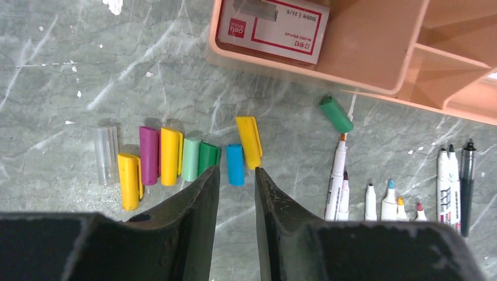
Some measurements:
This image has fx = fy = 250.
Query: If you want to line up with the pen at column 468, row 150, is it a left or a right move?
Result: right
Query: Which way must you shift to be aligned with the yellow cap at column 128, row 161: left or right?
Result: left
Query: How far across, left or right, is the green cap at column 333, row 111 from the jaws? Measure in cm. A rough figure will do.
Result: right 7
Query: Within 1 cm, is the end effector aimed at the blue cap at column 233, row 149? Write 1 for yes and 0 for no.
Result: 0
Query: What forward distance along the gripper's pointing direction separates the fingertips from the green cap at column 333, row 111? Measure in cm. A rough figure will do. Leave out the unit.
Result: 6
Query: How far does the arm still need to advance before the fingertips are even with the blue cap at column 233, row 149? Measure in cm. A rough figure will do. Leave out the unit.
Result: 3
